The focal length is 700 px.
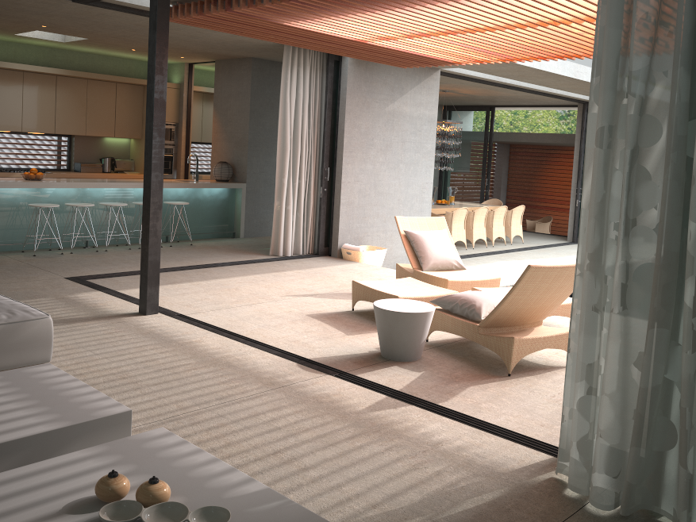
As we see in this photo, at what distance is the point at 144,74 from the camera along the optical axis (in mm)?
12672

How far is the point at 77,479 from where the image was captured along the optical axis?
269cm

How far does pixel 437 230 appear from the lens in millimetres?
8245

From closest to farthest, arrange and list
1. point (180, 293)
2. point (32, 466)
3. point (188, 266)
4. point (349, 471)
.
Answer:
1. point (32, 466)
2. point (349, 471)
3. point (180, 293)
4. point (188, 266)

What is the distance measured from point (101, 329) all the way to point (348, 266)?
4.28 m

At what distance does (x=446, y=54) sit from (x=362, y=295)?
3.44 m

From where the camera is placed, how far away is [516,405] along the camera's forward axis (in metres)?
4.52

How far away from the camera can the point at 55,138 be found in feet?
38.9

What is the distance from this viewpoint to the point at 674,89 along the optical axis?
285 cm

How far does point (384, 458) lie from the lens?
11.8ft

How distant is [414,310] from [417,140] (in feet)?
20.7

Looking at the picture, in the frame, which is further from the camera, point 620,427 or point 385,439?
point 385,439

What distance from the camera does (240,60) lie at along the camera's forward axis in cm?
1132

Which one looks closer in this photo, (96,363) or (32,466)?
(32,466)

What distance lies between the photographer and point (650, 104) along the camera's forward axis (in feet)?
10.0

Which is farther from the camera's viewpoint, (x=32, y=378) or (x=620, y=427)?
(x=32, y=378)

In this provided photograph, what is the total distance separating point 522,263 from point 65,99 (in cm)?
833

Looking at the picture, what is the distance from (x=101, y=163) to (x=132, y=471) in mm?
10354

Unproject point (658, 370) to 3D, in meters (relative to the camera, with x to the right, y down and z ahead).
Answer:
(1.31, 0.46, 3.02)

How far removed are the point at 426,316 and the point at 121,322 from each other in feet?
8.34

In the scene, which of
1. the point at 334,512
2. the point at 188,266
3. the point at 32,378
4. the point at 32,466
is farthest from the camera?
the point at 188,266

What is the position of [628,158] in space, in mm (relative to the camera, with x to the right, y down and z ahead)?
(1217, -446, 3016)

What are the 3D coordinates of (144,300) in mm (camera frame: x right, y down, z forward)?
(-1767, 337, 6157)
